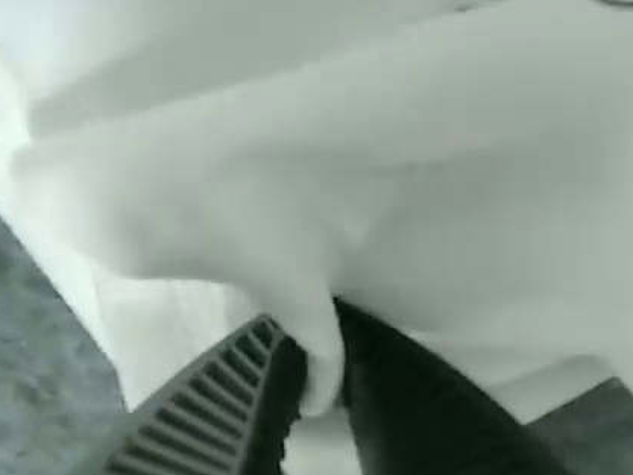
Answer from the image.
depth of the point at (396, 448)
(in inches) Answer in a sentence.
Looking through the camera, the point at (396, 448) is about 4.4 inches away.
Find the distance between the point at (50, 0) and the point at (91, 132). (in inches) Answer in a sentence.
Going straight from the point at (50, 0) to the point at (91, 132) covers 1.2 inches.
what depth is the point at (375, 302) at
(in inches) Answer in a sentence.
The point at (375, 302) sits 5.9 inches from the camera.
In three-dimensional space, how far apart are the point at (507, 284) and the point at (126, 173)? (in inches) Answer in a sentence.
Measured point to point, the point at (507, 284) and the point at (126, 173) are 3.2 inches apart.
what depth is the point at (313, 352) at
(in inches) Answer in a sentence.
Judging by eye, the point at (313, 352) is 5.5 inches from the camera.
